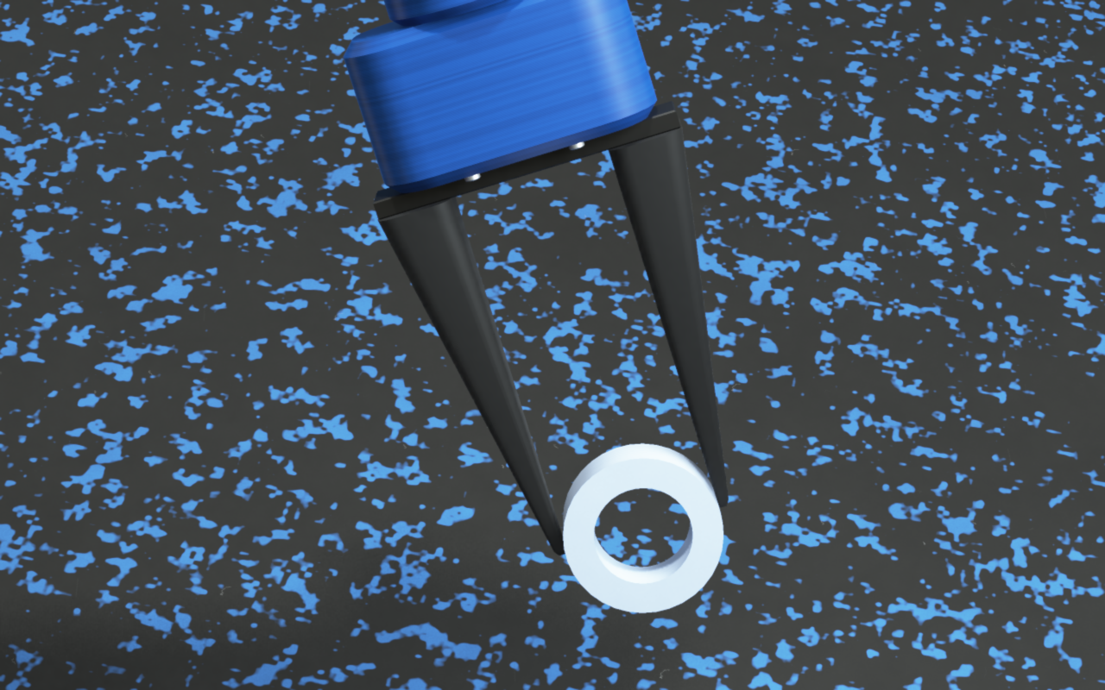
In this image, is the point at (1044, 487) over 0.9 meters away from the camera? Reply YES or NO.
YES.

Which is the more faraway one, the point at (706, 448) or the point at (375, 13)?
The point at (375, 13).

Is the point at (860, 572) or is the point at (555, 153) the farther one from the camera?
The point at (860, 572).

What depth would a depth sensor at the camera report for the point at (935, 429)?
~1.44 meters.

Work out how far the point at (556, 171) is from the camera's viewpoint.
~1.57 meters.

